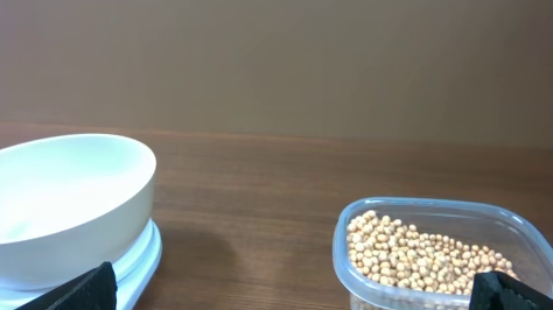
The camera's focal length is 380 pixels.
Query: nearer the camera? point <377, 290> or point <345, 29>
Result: point <377, 290>
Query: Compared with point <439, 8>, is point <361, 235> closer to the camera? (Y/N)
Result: Y
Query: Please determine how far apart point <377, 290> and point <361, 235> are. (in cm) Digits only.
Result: 5.9
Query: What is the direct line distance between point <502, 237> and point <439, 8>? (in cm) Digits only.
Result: 34.5
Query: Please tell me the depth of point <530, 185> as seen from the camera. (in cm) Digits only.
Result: 47.9
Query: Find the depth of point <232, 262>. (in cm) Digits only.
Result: 36.8
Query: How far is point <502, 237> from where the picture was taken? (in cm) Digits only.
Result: 30.7
